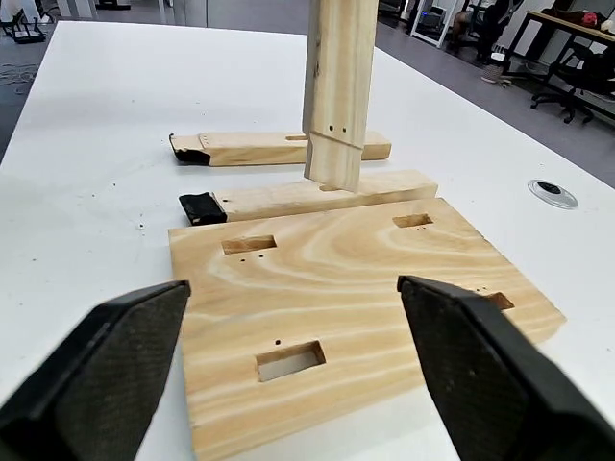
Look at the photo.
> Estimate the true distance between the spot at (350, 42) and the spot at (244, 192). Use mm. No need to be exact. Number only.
126
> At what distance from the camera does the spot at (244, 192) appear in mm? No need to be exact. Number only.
241
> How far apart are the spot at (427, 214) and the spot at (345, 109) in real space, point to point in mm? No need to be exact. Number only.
114
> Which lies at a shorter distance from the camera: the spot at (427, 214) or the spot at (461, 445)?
spot at (461, 445)
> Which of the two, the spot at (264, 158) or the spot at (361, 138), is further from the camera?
spot at (264, 158)
